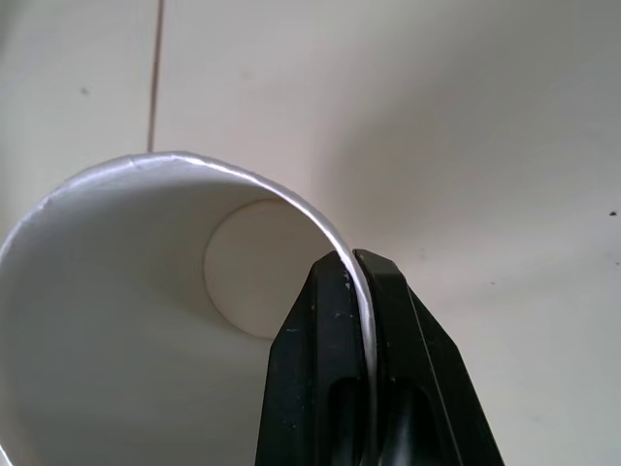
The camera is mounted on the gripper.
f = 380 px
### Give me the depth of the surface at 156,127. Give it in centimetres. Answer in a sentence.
The estimated depth of the surface at 156,127 from the camera is 19.1cm.

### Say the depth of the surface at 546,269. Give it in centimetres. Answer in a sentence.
The camera sees the surface at 546,269 at a depth of 14.0cm.

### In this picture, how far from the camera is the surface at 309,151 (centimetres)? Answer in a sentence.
The camera is separated from the surface at 309,151 by 16.7cm.

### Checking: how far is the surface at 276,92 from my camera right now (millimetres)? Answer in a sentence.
The estimated depth of the surface at 276,92 from the camera is 175mm.

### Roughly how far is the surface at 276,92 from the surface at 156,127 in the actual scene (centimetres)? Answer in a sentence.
Taking depth into account, the surface at 276,92 and the surface at 156,127 are 6.5cm apart.

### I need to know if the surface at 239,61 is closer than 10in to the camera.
yep

